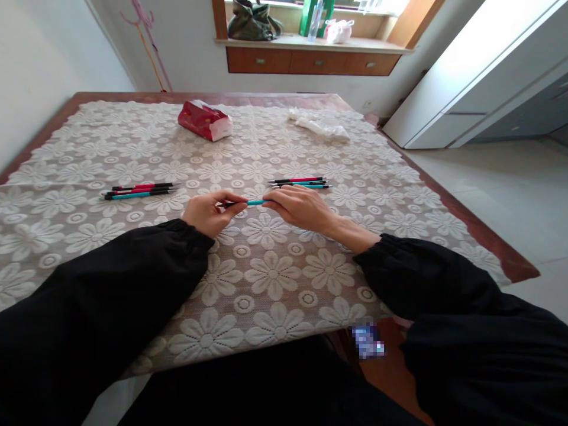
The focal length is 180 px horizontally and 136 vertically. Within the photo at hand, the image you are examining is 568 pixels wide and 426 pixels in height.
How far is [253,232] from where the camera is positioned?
1.103 ft

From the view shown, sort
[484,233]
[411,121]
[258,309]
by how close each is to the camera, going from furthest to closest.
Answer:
[411,121] → [484,233] → [258,309]

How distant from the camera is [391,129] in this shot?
2011 mm

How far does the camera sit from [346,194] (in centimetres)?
43.0

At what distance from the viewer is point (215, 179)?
400 mm

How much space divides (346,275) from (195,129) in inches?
21.98

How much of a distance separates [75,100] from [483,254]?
114.9cm

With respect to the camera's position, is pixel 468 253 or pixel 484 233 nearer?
pixel 468 253

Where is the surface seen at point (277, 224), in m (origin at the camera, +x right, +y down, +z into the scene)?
(-0.013, 0.029, 0.352)

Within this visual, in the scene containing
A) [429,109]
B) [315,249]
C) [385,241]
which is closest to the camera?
[385,241]

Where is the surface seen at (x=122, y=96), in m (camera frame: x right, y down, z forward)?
(-0.525, -0.497, 0.545)

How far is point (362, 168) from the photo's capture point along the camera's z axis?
0.492 metres

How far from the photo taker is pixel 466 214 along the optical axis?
17.68 inches

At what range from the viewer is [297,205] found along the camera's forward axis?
292 mm

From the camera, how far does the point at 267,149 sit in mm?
489

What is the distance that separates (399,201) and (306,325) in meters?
0.377

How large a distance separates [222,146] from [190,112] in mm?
131

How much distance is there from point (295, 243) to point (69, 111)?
2.571ft

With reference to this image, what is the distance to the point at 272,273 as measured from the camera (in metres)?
0.298

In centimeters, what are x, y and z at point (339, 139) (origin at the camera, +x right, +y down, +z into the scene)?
(16.3, -29.0, 56.5)

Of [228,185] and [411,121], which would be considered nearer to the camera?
[228,185]

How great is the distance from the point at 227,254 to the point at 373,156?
0.513m

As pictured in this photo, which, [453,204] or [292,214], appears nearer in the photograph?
[292,214]
